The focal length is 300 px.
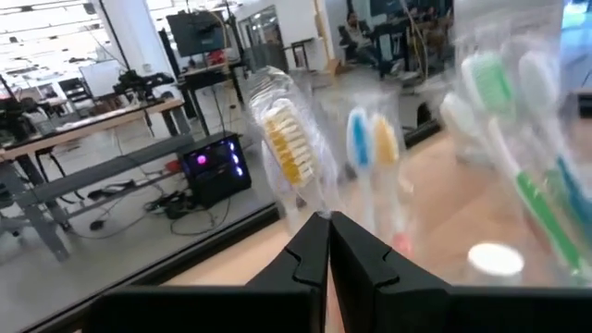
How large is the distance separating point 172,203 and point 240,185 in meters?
0.599

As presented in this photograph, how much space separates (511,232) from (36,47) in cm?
486.9

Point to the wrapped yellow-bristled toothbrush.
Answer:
(310, 200)

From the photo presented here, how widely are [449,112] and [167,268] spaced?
1.039 ft

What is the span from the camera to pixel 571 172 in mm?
150

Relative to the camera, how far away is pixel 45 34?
3528mm

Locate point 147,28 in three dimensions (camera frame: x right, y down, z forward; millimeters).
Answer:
(-2184, -2044, 4300)

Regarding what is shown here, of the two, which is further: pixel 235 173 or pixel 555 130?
pixel 235 173

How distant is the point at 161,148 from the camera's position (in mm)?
2339

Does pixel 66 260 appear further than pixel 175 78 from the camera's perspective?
No

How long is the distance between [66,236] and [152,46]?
3.044m

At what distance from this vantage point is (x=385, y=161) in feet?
0.504

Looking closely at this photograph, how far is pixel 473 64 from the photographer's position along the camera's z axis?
0.500 ft

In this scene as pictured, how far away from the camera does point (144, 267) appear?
1.085 ft

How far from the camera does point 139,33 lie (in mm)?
4255

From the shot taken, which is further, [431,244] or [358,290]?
[431,244]

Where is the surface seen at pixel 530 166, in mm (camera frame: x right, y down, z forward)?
(122, -2, 156)

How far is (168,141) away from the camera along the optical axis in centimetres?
237.9
